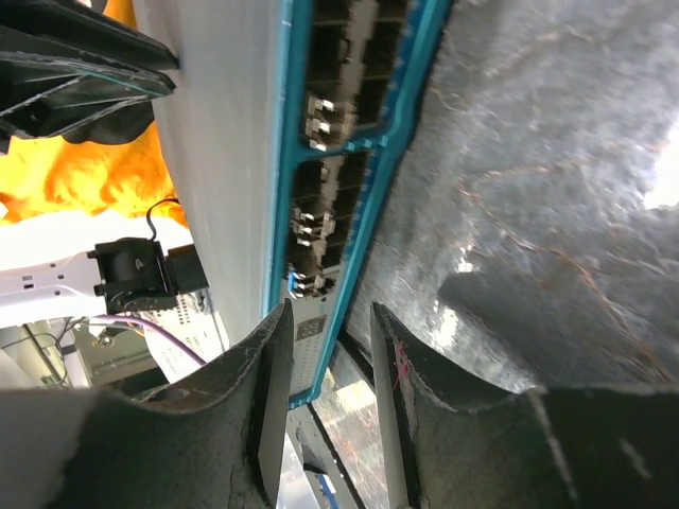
The distance between the camera and point (x=30, y=282) comes out to 43 cm.
The range from the camera to point (x=529, y=295) is 10 cm.
The distance between the camera and point (x=560, y=291) comes out to 10 cm.
From where the picture was taken, point (x=558, y=90) is about 8 cm away.
The straight-line distance between point (x=400, y=475) and point (x=633, y=215) is 7 cm.
The nearer to the camera, of point (x=400, y=475) and point (x=446, y=279), is point (x=400, y=475).
